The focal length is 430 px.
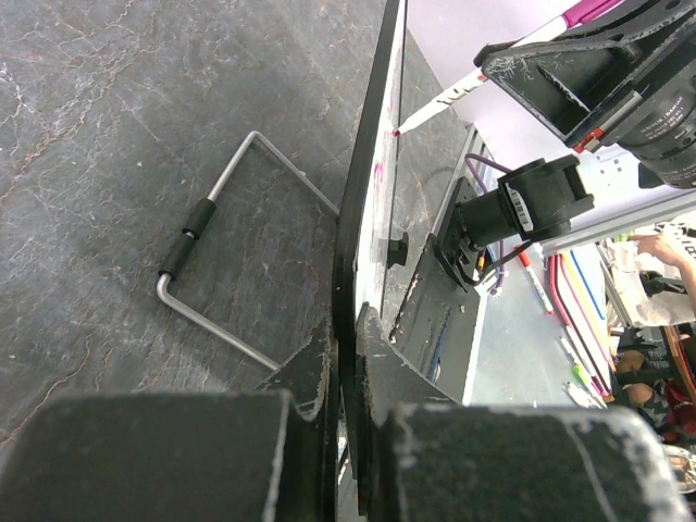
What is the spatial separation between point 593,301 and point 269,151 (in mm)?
901

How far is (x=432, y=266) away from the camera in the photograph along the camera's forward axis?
470 millimetres

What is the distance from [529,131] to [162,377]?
0.727 m

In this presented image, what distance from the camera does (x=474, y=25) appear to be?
0.671 m

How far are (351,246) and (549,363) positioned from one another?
68.4 cm

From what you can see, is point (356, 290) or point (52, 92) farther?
point (52, 92)

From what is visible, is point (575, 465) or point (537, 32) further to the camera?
point (537, 32)

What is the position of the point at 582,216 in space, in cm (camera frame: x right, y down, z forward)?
(45.9, -9.1, 85.5)

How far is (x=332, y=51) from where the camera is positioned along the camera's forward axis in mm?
457

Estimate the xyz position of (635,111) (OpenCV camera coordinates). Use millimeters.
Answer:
(182, -97, 273)

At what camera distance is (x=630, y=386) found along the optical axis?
3524mm

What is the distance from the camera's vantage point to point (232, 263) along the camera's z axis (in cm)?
26.5

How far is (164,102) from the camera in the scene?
265 mm

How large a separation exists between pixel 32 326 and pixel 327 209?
0.227 metres

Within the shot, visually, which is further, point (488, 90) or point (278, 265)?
point (488, 90)

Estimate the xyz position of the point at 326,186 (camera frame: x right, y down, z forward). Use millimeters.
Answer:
(-24, -65, 369)

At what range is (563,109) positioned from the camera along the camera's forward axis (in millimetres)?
295

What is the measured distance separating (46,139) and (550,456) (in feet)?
0.816

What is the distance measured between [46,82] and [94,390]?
155 mm

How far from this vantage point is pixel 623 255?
4.734 ft

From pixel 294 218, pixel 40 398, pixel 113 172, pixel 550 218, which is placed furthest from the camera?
pixel 550 218

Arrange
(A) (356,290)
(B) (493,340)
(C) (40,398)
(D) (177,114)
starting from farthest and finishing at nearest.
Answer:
(B) (493,340), (D) (177,114), (C) (40,398), (A) (356,290)

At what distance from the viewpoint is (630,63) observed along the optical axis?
269 millimetres
